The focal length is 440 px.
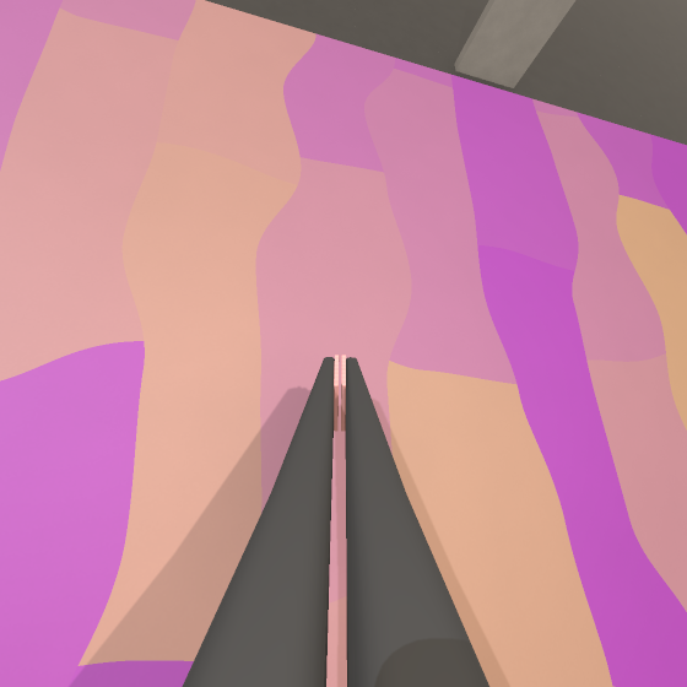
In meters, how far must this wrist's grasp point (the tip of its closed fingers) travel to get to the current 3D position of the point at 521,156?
0.17

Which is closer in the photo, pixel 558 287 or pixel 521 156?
pixel 558 287

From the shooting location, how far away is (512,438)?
0.16 m

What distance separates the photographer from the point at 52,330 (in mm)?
127

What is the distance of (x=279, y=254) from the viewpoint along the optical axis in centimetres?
16.1

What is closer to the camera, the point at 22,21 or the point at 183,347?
the point at 183,347

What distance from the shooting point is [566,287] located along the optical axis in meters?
0.20

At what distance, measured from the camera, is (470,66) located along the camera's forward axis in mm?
1455

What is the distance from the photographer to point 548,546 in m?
0.15

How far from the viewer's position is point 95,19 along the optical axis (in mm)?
179

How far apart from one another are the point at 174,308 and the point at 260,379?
0.118 ft

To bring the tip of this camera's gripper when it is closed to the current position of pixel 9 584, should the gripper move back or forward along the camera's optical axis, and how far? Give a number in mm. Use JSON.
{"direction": "back", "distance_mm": 30}

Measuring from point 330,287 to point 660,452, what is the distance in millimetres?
150

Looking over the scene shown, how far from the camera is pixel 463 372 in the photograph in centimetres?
16.4

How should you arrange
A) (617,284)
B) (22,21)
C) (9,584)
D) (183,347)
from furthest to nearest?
(617,284) > (22,21) > (183,347) > (9,584)

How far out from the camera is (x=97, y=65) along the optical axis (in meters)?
0.17

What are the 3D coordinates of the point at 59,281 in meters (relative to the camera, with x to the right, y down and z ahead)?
(-0.086, -0.019, 0.133)

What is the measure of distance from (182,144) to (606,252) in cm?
20.3

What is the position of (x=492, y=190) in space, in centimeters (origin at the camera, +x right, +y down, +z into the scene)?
(7.2, -7.4, 21.2)

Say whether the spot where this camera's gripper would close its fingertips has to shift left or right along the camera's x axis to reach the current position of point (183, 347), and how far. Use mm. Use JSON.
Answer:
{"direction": "left", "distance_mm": 49}

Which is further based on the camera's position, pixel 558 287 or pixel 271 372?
pixel 558 287

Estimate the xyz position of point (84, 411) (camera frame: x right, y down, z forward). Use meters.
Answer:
(-0.072, 0.019, 0.121)

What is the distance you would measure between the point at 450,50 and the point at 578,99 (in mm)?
537

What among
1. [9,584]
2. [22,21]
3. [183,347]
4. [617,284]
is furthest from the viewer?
[617,284]

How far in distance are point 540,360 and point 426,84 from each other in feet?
0.51

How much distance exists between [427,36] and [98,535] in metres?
1.81

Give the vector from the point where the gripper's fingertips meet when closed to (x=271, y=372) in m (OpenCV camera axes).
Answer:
(-0.022, -0.001, 0.009)
